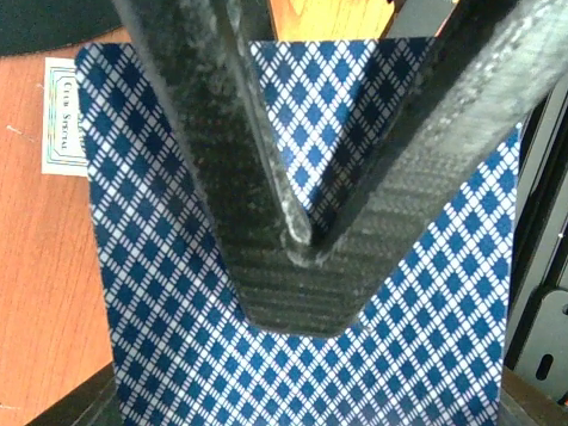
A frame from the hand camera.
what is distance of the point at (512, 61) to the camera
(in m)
roughly 0.046 m
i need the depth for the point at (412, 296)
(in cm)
roughly 6.9 cm
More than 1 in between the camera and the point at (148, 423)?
yes
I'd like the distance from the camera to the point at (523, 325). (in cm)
roughly 26.2 cm
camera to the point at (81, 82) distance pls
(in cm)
roughly 6.3 cm
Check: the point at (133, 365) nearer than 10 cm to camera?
yes
